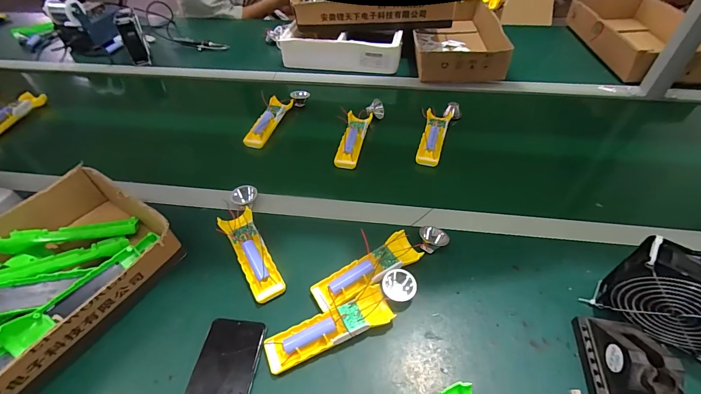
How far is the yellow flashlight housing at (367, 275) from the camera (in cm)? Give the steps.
Endpoints: (314, 298), (410, 243)
Physical span ≈ 15.5 cm
Span in pixels = √((410 − 314)² + (298 − 243)²) = 111 px
Focal length ≈ 340 px
Depth = focal length × physical span / span in pixels = 340 × 15.5 / 111 = 47.5 cm
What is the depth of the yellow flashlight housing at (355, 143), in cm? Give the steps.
Endpoints: (352, 110), (336, 167)
Physical span ≈ 12.0 cm
Span in pixels = √((352 − 336)² + (167 − 110)²) = 59 px
Depth = focal length × physical span / span in pixels = 340 × 12.0 / 59 = 69.2 cm
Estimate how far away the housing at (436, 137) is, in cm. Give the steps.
Endpoints: (447, 111), (435, 167)
Physical span ≈ 11.8 cm
Span in pixels = √((447 − 435)² + (167 − 111)²) = 57 px
Depth = focal length × physical span / span in pixels = 340 × 11.8 / 57 = 70.4 cm
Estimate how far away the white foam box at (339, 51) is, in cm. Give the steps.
Endpoints: (277, 43), (401, 54)
Physical span ≈ 33.8 cm
Span in pixels = √((401 − 277)² + (54 − 43)²) = 124 px
Depth = focal length × physical span / span in pixels = 340 × 33.8 / 124 = 92.7 cm
